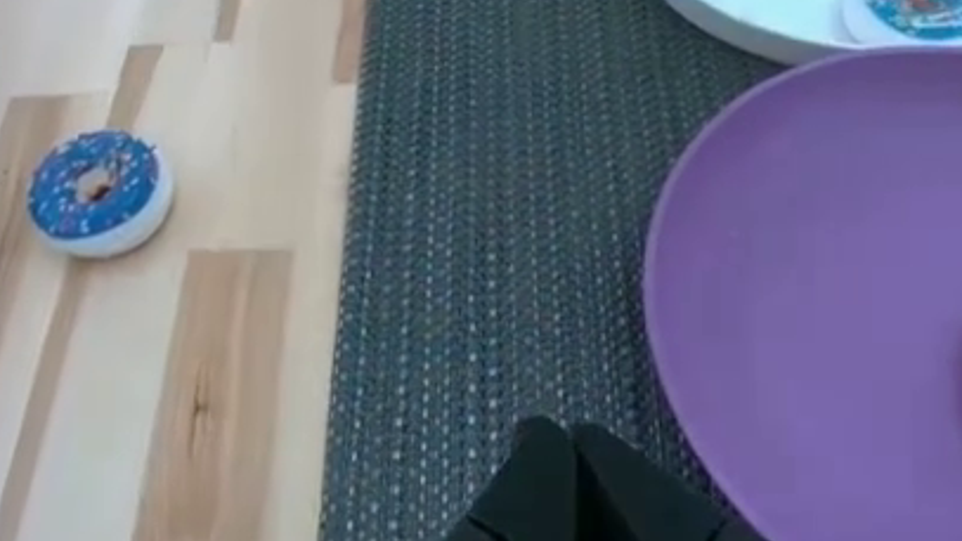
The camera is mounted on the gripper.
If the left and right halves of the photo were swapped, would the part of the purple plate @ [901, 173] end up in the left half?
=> yes
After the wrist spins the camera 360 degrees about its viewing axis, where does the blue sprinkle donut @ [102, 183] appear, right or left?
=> left
